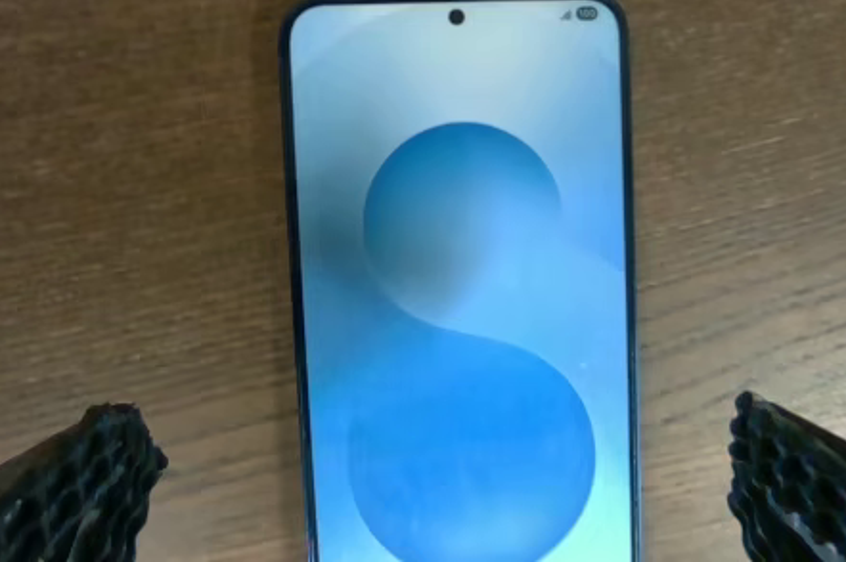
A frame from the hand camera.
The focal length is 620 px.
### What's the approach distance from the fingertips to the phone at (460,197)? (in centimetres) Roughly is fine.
5 cm

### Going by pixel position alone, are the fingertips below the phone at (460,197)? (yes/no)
yes

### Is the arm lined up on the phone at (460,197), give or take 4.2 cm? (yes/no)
yes

